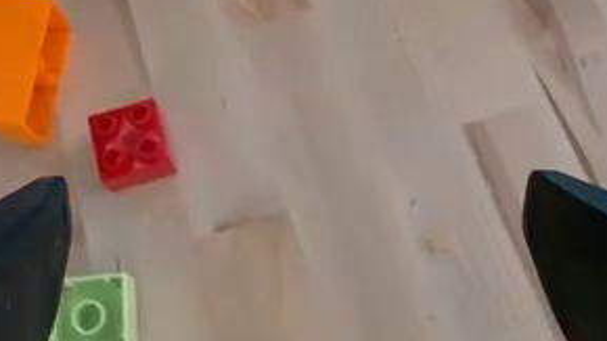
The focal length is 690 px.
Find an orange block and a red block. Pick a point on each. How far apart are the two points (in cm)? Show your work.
Orange block: pixel (5, 36), depth ≈ 30.7 cm
Red block: pixel (135, 162), depth ≈ 29.6 cm
Offset across the image ≈ 8.2 cm
Depth offset = 30.7 − 29.6 = 1.1 cm
Total distance = √(offset across the image² + depth offset²) = √(8.2² + 1.1²) = 8.3 cm
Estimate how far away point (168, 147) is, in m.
0.302
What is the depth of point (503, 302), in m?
0.282
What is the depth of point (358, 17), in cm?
33.5
